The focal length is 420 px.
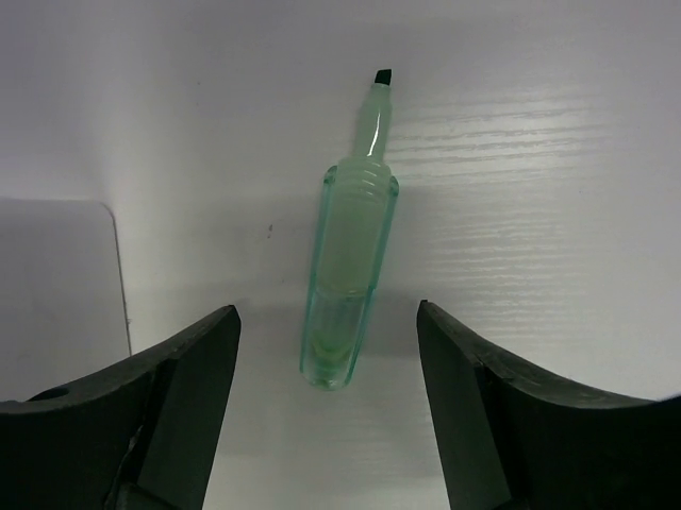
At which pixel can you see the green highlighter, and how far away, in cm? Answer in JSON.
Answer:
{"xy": [349, 271], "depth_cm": 15.7}

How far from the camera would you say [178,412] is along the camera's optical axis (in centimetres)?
9.3

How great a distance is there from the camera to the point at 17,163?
0.560ft

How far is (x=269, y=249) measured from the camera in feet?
0.541

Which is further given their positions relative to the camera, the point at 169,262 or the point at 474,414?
the point at 169,262

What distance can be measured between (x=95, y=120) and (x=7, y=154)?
0.137 feet

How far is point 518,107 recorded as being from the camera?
0.485 feet

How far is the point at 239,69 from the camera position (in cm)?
15.6

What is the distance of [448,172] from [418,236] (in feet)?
0.084

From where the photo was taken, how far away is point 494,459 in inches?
2.92

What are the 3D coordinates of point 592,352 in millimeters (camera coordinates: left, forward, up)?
(-94, 158, -36)

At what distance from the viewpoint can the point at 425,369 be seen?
0.446ft

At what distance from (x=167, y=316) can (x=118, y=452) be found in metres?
0.111

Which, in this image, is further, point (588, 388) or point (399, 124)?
point (399, 124)

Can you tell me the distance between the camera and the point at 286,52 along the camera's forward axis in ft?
0.502

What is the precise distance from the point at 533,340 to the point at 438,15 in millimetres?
124

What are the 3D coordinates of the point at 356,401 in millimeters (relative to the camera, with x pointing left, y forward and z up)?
(-6, 171, -58)
